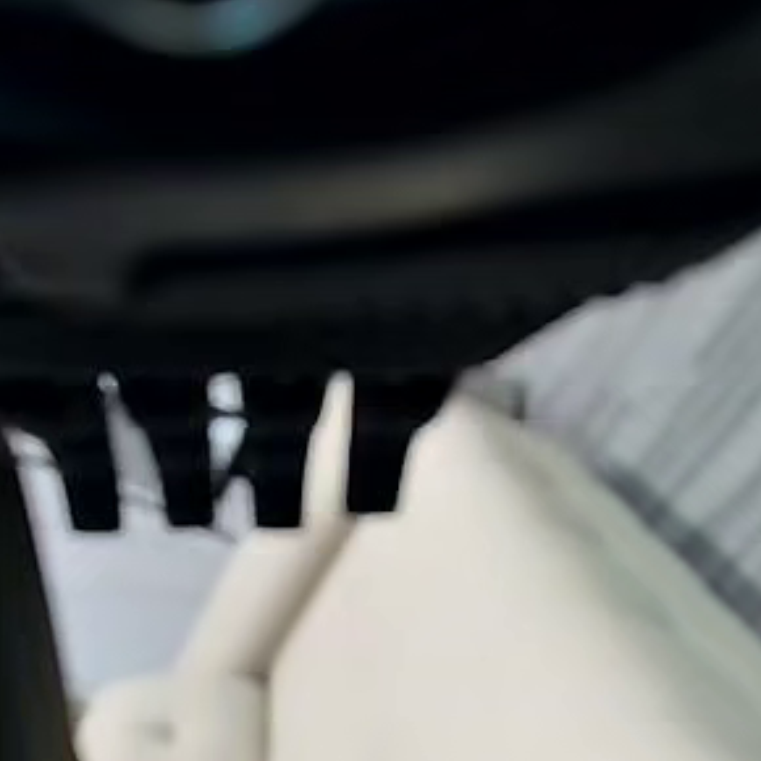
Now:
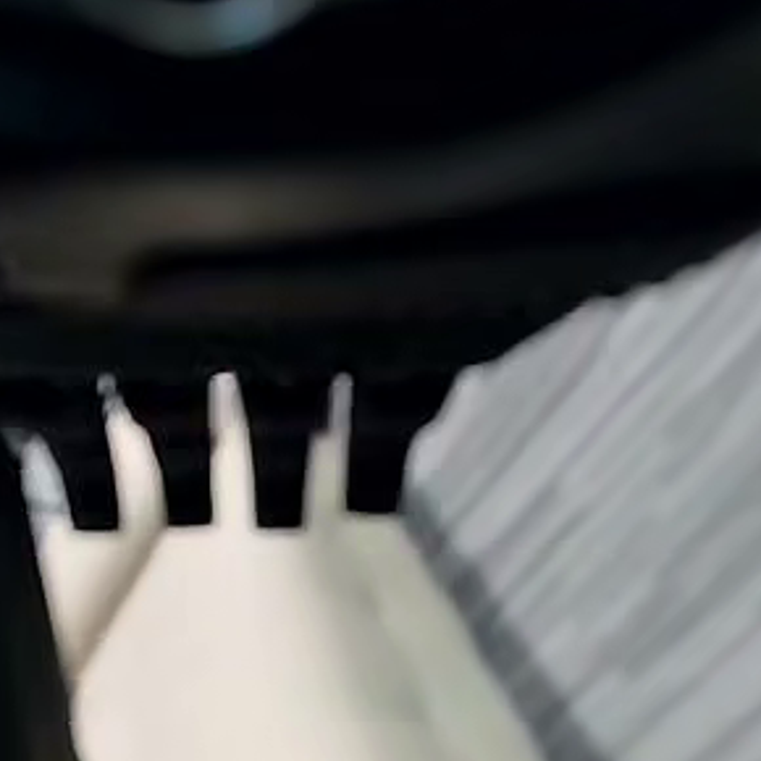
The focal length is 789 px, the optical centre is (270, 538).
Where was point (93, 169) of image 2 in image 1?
on the gripper
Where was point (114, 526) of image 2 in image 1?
on the gripper
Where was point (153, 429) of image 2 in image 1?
on the gripper
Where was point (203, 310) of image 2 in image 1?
on the gripper
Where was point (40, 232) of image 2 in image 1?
on the gripper
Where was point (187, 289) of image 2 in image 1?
on the gripper
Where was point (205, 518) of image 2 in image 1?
on the gripper
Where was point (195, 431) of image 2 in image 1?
on the gripper
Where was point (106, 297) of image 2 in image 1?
on the gripper
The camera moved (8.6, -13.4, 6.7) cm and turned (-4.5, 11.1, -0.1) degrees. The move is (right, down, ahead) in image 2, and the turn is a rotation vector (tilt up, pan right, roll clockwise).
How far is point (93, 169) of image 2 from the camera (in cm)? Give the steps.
Match in image 1: it moves with the camera, so can't triangulate
Depth: about 5.2 cm
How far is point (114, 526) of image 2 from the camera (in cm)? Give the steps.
Match in image 1: it moves with the camera, so can't triangulate
Depth: about 14.7 cm
